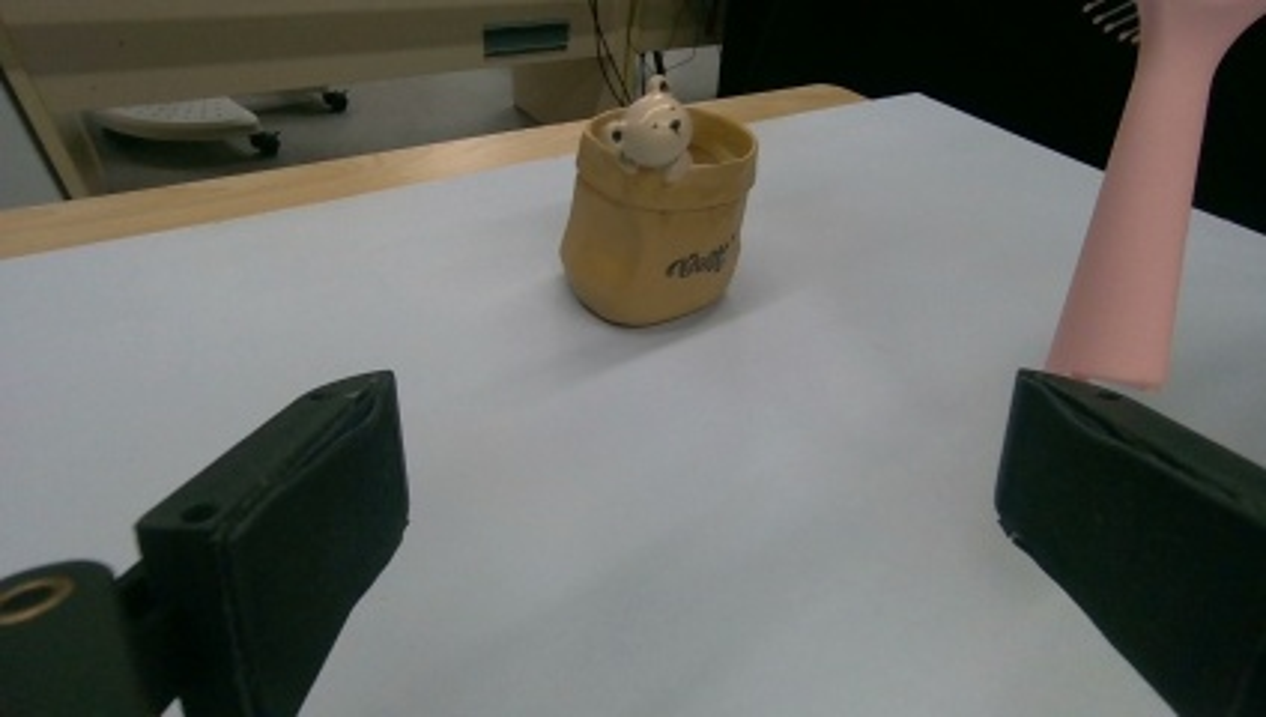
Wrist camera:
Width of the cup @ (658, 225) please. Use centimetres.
7.5 centimetres
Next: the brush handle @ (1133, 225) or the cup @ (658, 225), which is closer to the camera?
the brush handle
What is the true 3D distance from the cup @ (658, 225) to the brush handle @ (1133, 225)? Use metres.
0.158 metres
